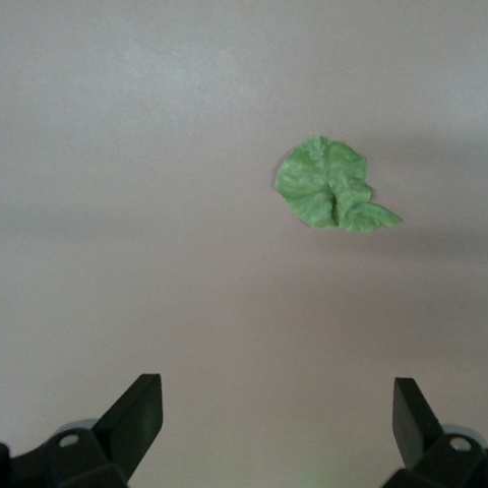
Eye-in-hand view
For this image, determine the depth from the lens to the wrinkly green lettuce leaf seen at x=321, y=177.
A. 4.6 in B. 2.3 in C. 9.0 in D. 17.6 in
D. 17.6 in
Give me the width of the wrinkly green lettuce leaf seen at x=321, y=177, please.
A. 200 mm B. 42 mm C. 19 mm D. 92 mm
D. 92 mm
